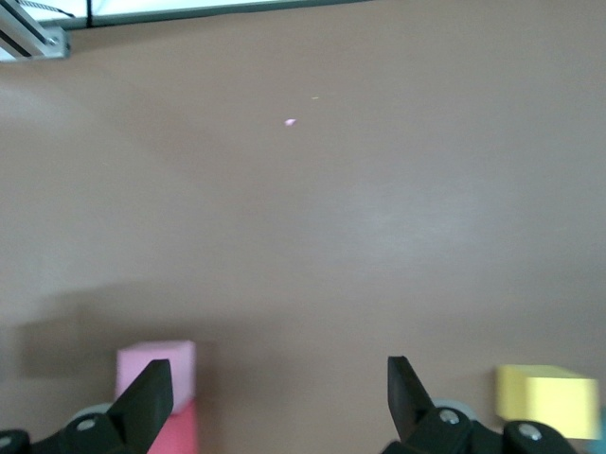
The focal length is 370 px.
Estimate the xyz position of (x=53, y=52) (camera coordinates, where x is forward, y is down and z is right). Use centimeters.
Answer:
(45.9, -22.3, -31.8)

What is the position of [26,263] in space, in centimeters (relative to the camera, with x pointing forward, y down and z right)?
(43.4, 4.2, -33.3)

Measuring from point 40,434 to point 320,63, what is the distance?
555mm

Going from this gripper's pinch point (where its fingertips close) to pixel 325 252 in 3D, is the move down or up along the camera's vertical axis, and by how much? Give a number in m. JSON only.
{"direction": "up", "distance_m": 0.031}

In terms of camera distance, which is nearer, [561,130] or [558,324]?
[558,324]

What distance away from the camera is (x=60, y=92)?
1.512ft

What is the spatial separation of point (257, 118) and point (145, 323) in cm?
28.4

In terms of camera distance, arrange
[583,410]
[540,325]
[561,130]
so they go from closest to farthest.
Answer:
[583,410] → [540,325] → [561,130]

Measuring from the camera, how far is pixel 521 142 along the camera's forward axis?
0.47 meters

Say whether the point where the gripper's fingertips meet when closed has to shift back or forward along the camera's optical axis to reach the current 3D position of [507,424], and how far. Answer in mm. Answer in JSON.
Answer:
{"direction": "back", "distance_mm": 64}

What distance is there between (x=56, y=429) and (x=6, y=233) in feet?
0.78

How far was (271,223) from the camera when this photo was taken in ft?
1.47

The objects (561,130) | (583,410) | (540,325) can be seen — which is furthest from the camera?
(561,130)

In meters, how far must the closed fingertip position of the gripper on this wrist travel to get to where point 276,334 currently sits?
0.28

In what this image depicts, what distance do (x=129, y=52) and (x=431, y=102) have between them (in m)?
0.40

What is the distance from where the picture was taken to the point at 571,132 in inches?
18.76

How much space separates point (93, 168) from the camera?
450 millimetres

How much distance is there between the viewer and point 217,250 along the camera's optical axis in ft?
1.45

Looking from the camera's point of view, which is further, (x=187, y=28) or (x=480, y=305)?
(x=187, y=28)

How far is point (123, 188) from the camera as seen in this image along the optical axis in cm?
44.9

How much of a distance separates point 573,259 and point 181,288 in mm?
486

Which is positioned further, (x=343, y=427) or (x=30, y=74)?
(x=30, y=74)

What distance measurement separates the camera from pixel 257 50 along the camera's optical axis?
18.76 inches

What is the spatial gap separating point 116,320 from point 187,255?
0.362ft

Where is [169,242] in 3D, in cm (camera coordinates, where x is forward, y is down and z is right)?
(44.3, 1.7, -16.4)

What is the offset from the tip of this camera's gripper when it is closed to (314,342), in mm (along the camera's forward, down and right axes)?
(270, 76, 22)

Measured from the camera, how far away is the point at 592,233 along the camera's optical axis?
1.510 ft
